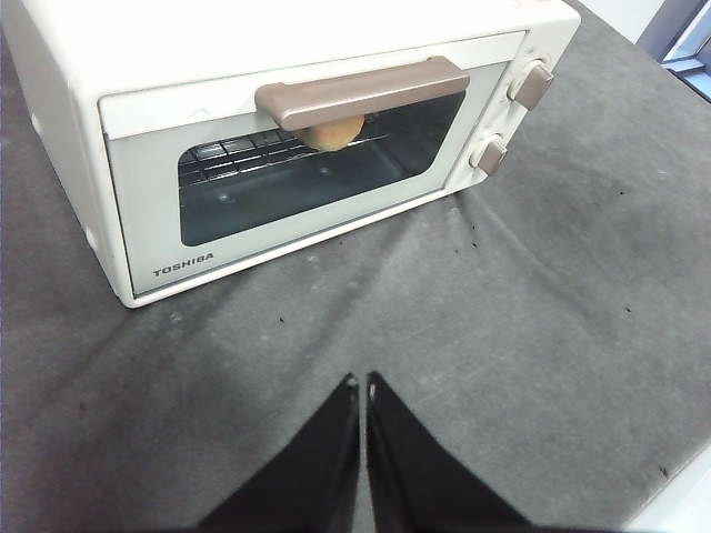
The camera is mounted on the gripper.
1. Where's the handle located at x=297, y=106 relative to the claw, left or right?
left
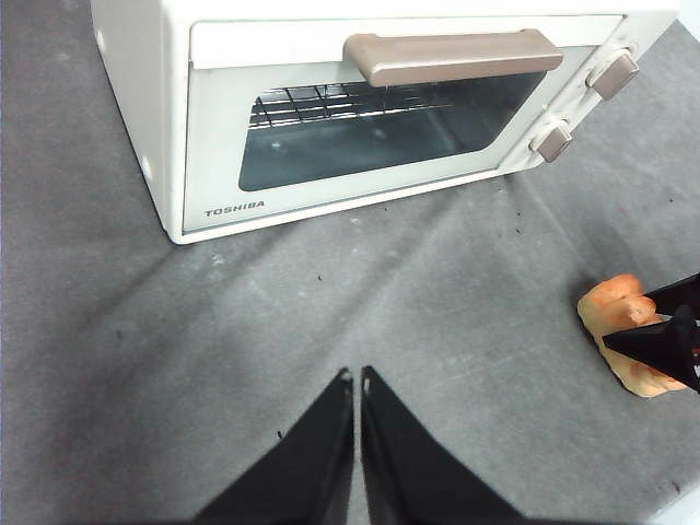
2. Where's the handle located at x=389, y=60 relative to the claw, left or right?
right
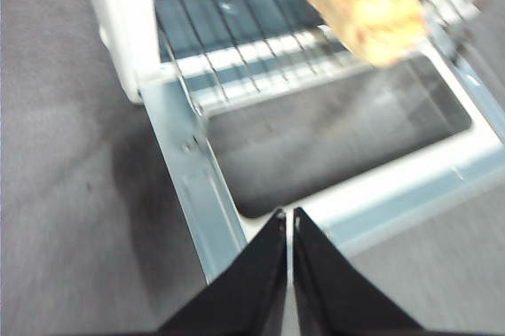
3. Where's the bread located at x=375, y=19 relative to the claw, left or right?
right
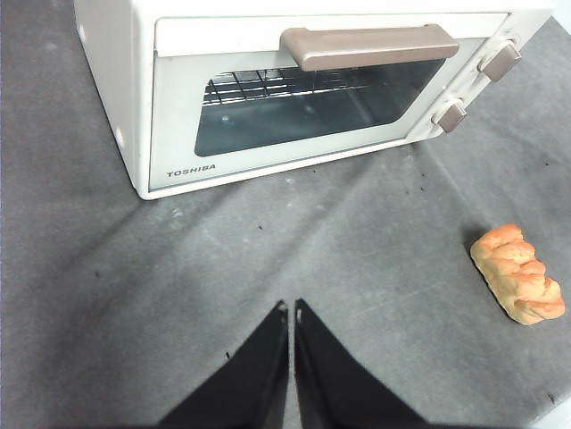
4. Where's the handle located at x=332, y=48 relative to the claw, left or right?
right
